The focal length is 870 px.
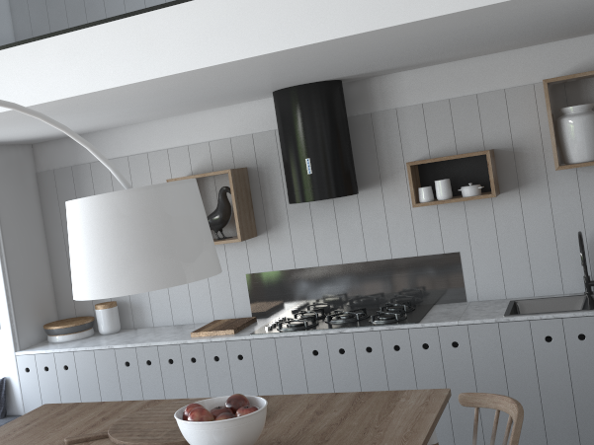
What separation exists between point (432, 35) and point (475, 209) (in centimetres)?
164

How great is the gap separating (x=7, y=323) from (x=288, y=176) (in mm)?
2145

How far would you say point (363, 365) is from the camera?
4.96 metres

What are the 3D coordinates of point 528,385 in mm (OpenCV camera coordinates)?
(1170, 834, 4712)

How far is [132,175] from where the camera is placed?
19.3 ft

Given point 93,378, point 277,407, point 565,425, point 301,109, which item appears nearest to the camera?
point 277,407

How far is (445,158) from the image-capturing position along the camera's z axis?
5.04m

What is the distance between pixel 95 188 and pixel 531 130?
284 centimetres

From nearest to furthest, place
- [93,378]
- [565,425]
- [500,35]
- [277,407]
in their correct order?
[277,407] < [500,35] < [565,425] < [93,378]

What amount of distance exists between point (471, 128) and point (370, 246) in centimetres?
91

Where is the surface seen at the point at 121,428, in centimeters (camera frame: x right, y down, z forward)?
(-68, 81, 336)

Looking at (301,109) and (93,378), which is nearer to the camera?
(301,109)

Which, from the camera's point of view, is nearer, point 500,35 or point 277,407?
point 277,407

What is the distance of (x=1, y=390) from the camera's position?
18.5ft

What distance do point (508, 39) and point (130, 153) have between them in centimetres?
258

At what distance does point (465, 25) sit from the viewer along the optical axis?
12.2ft

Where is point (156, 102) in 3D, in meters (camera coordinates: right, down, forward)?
(-0.76, -0.66, 4.68)

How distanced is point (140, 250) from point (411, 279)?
10.7ft

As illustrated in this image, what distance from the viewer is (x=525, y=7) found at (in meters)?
3.52

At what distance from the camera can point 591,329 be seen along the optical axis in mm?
4595

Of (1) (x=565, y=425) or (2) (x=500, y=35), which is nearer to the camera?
(2) (x=500, y=35)

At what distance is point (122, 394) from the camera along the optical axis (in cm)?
543

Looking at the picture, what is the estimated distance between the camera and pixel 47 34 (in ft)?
12.6
